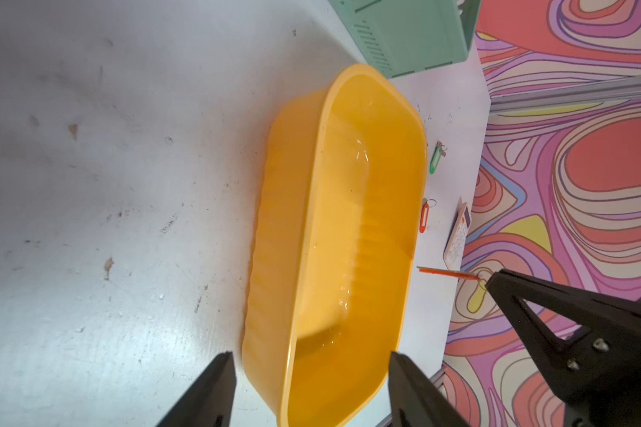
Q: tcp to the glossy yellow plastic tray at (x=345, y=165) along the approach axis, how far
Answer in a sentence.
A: Measured along the approach axis, the fingertips are short of the glossy yellow plastic tray at (x=345, y=165) by 19.6cm.
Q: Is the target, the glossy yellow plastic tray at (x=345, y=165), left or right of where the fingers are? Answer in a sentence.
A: To center on the glossy yellow plastic tray at (x=345, y=165), the arm must translate right.
